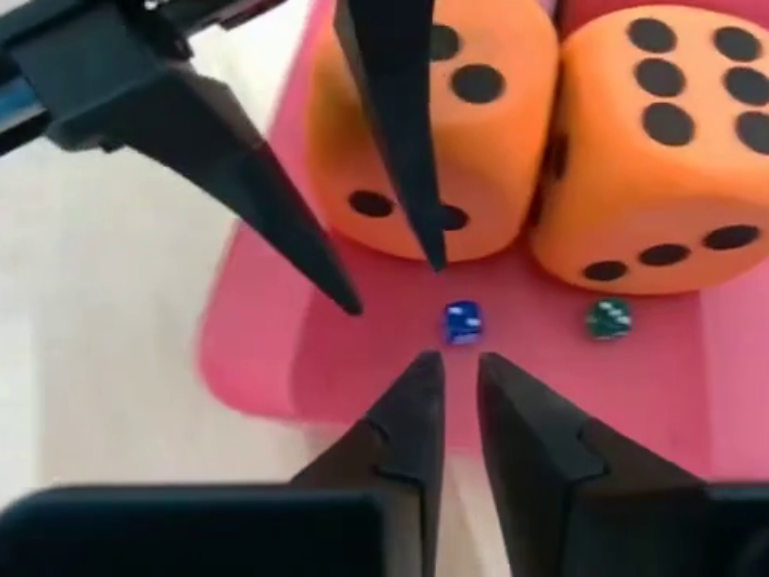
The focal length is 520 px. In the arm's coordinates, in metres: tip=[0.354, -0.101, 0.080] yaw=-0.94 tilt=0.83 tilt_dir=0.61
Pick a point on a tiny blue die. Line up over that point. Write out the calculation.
Tiny blue die: pixel (462, 321)
Spot straight below the gripper: (440, 450)
Gap right in the image ~ 0.008 m
Gap up in the image ~ 0.047 m
Image right, in the arm's axes = (cos(yaw), sin(yaw)) = (cos(-0.94), sin(-0.94)) = (0.590, -0.808)
Image up, in the arm's axes = (-sin(yaw), cos(yaw)) = (0.808, 0.590)
Move = gap right * image right + gap up * image up = 0.008 * (0.590, -0.808) + 0.047 * (0.808, 0.590) = (0.043, 0.021) m
New position = tip + move = (0.354, -0.101) + (0.043, 0.021) = (0.397, -0.080) m
Distance to move = sqrt(0.043**2 + 0.021**2) = 0.048 m
Already lined up (within 0.02 m)? 0.048 >= 0.02, so no
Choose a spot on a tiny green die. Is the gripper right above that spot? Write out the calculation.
Tiny green die: pixel (606, 321)
Spot straight below the gripper: (440, 450)
Gap right in the image ~ 0.066 m
Gap up in the image ~ 0.047 m
Image right, in the arm's axes = (cos(yaw), sin(yaw)) = (cos(-0.94), sin(-0.94)) = (0.590, -0.808)
Image up, in the arm's axes = (-sin(yaw), cos(yaw)) = (0.808, 0.590)
Move = gap right * image right + gap up * image up = 0.066 * (0.590, -0.808) + 0.047 * (0.808, 0.590) = (0.077, -0.026) m
New position = tip + move = (0.354, -0.101) + (0.077, -0.026) = (0.431, -0.127) m
Distance to move = sqrt(0.077**2 + (-0.026)**2) = 0.081 m
Lined up (within 0.02 m)? 0.081 >= 0.02, so no
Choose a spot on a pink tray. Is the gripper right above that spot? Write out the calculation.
Pink tray: pixel (740, 399)
Spot straight below the gripper: (440, 450)
Gap right in the image ~ 0.119 m
Gap up in the image ~ 0.021 m
Image right, in the arm's axes = (cos(yaw), sin(yaw)) = (cos(-0.94), sin(-0.94)) = (0.590, -0.808)
Image up, in the arm's axes = (-sin(yaw), cos(yaw)) = (0.808, 0.590)
Move = gap right * image right + gap up * image up = 0.119 * (0.590, -0.808) + 0.021 * (0.808, 0.590) = (0.087, -0.084) m
New position = tip + move = (0.354, -0.101) + (0.087, -0.084) = (0.441, -0.185) m
Distance to move = sqrt(0.087**2 + (-0.084)**2) = 0.121 m
Lined up (within 0.02 m)? 0.121 >= 0.02, so no
